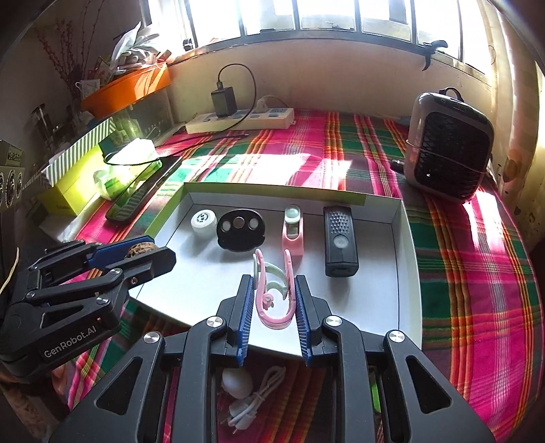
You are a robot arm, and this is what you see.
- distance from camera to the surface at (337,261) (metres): 0.154
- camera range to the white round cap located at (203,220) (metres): 0.207
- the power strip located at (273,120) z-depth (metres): 0.378
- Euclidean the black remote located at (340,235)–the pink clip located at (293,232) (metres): 0.041
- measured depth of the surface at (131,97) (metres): 0.338
